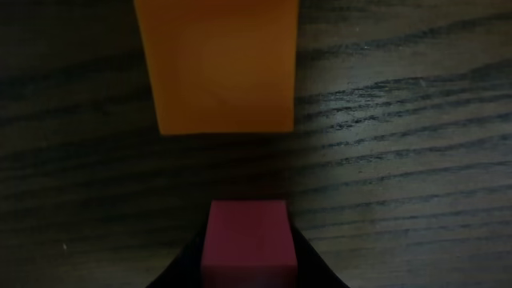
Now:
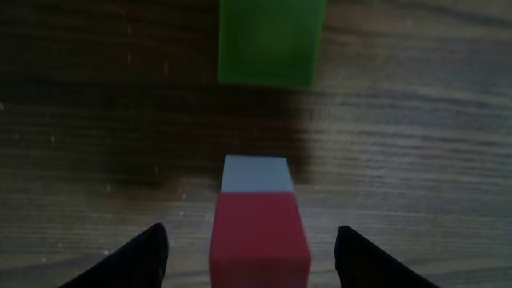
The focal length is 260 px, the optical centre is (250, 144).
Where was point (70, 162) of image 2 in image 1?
out of view
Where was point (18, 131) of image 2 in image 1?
out of view
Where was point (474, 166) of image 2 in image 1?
out of view
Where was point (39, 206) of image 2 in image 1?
out of view
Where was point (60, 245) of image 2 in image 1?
out of view
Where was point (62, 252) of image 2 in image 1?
out of view
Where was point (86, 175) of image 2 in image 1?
out of view
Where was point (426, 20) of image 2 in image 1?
out of view
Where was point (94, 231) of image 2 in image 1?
out of view
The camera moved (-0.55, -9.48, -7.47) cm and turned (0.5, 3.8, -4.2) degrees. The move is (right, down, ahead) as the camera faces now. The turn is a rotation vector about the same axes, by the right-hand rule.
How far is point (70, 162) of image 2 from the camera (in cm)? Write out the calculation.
Match in image 1: out of view, so can't triangulate
Depth ≈ 10.8 cm
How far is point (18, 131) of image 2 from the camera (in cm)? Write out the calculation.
Match in image 1: out of view, so can't triangulate
Depth ≈ 10.2 cm
